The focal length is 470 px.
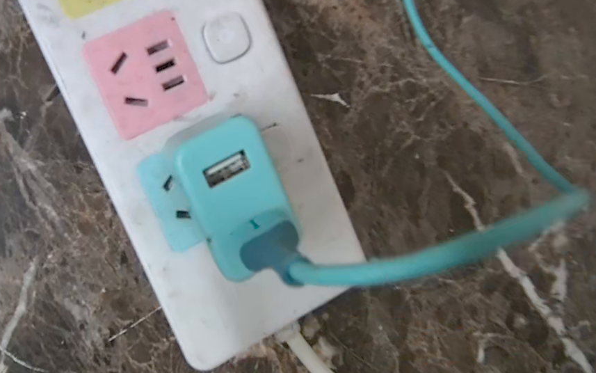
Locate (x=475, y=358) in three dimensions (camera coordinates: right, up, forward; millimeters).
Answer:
(87, -80, 245)

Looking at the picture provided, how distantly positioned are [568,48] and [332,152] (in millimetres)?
135

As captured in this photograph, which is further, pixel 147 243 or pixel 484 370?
pixel 484 370

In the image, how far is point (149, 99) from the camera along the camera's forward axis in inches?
6.25

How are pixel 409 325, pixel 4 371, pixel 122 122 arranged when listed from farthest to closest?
pixel 409 325, pixel 4 371, pixel 122 122

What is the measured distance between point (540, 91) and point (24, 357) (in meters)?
0.262

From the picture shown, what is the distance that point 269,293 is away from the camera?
0.178 metres

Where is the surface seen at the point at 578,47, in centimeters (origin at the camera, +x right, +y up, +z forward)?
(14.1, 6.7, 24.7)

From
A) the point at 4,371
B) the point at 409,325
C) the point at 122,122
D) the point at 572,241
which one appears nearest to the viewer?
the point at 122,122

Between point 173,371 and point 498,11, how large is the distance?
0.218m

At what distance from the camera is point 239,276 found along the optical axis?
0.127 metres

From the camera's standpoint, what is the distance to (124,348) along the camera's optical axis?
0.194 m

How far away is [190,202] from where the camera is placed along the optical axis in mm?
122

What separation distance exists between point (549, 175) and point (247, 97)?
167 millimetres

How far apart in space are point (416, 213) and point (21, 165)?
174mm

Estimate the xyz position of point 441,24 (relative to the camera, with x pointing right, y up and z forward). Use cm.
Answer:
(6.6, 7.2, 22.3)

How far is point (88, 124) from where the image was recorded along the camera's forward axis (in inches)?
6.05

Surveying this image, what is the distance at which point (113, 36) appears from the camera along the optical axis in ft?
0.503

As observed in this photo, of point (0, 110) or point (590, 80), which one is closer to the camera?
point (0, 110)

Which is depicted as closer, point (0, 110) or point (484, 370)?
point (0, 110)

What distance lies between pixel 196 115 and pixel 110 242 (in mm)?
65

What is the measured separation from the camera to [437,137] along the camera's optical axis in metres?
0.228

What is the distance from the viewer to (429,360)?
23.8cm
